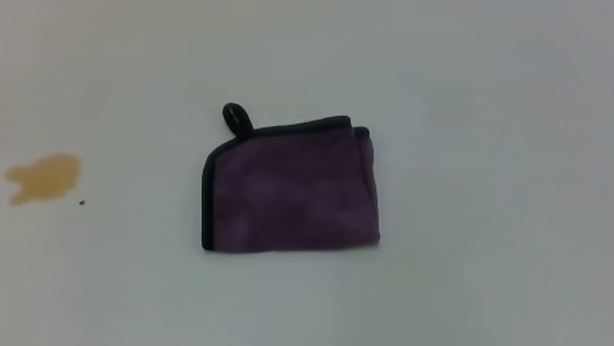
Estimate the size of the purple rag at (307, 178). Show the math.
True span: about 12.6 cm
Endpoints: (203, 178), (373, 178)
Apparent span = 373 - 203 = 170 px
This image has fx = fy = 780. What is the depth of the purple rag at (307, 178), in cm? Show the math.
Depth = focal length * true span / apparent span = 780 * 12.6 / 170 = 57.8 cm
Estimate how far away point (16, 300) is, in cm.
53.9
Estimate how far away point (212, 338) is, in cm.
52.2
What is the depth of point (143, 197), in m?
0.587
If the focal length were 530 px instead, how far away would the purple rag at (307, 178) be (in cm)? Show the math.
Depth = focal length * true span / apparent span = 530 * 12.6 / 170 = 39.3 cm
